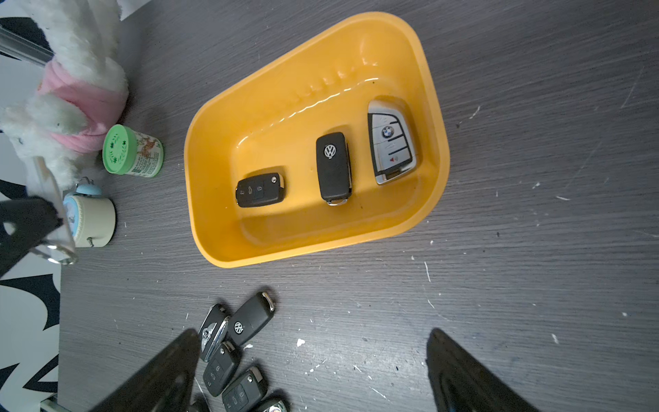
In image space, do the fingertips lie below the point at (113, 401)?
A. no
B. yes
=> A.
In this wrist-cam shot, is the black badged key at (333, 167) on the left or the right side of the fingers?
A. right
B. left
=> A.
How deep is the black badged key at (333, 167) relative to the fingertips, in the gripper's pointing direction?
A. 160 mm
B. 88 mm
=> A.
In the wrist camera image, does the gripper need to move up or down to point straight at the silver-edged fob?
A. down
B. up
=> B.
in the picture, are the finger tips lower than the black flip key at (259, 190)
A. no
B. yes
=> B.
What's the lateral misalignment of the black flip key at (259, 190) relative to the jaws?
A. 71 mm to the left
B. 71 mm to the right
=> A.
